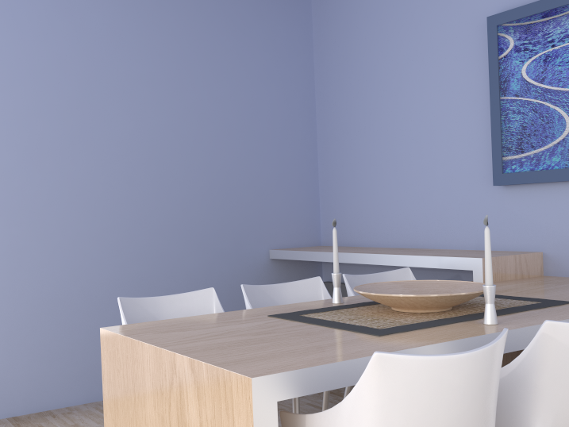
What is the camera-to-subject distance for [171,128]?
4.51 meters

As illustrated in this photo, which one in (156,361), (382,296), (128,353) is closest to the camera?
(156,361)

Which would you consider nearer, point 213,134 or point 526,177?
point 526,177

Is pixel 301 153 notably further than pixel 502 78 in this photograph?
Yes

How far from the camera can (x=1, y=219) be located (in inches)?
153

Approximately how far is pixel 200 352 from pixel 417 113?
283 centimetres

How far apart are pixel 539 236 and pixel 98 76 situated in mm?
2671

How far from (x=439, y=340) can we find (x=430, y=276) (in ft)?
7.68

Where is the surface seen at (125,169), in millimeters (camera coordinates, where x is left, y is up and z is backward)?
(986, 274, -4321)

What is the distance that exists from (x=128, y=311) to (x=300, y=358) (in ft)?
3.74

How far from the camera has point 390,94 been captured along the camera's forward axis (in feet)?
14.9

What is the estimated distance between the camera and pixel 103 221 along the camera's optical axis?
4.23 meters

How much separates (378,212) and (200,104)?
1377 mm

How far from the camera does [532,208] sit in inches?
147

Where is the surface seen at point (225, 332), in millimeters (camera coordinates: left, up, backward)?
(192, -387, -2282)

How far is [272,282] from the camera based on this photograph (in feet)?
16.2

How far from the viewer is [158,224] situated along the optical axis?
4443mm

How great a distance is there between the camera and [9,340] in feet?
12.8

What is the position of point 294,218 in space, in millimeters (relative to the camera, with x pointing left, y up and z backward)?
(-66, -37, -5058)

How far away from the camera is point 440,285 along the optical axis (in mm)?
2834

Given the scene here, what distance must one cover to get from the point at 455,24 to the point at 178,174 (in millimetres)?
1903

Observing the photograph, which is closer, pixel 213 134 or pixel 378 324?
pixel 378 324

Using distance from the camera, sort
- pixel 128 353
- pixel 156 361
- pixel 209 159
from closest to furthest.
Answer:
pixel 156 361 < pixel 128 353 < pixel 209 159
